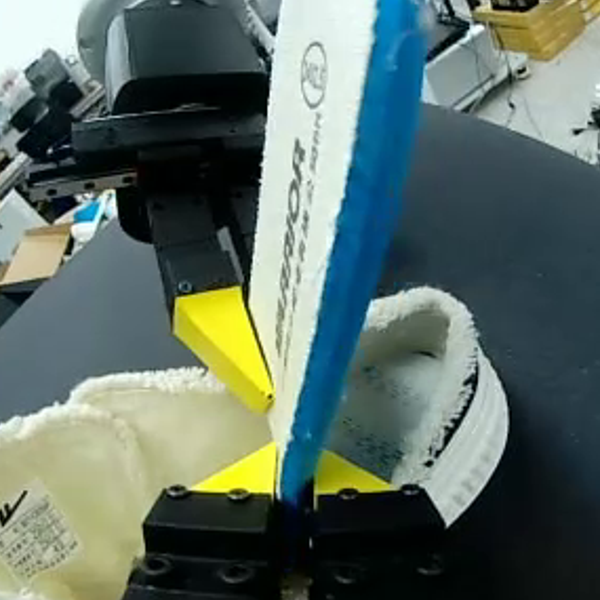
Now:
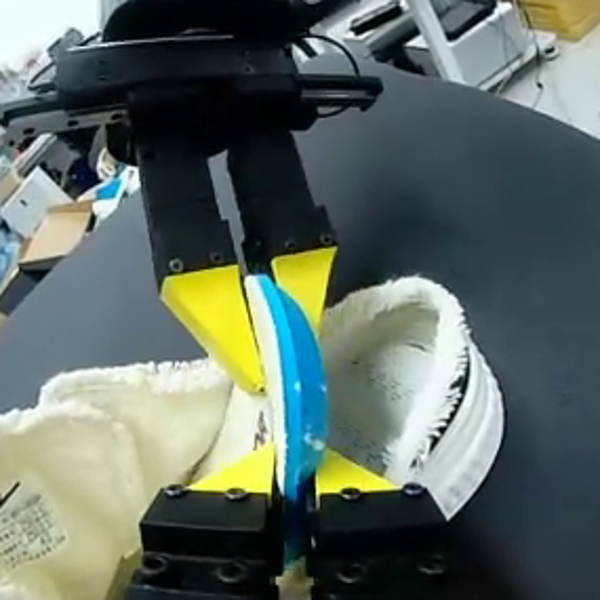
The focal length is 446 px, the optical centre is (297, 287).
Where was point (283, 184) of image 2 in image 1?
moved
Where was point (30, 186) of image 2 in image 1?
[5, 209]
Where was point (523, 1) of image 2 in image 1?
[495, 22]
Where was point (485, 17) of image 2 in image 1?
[458, 40]
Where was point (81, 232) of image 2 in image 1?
[60, 255]
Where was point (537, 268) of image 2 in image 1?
[524, 270]
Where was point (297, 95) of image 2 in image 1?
moved
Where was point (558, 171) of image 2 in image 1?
[539, 184]
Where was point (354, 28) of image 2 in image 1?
hidden
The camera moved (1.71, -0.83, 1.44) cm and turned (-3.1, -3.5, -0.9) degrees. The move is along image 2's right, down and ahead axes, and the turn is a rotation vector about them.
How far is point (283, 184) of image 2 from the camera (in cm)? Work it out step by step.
Match in image 1: it moved, so can't triangulate
Estimated depth ≈ 13.4 cm
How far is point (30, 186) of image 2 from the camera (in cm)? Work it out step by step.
Match in image 1: (5, 209)
Lens distortion: too large to triangulate
Estimated depth ≈ 322.5 cm
